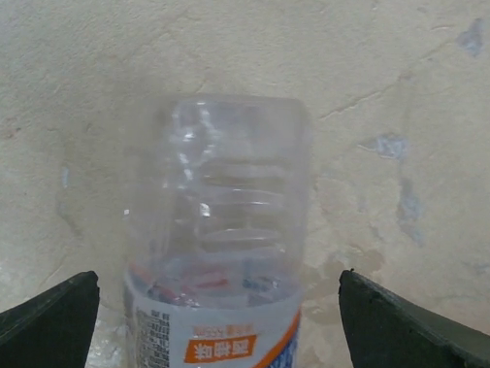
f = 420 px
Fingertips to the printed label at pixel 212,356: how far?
1.8 centimeters
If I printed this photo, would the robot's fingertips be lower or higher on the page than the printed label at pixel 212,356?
higher
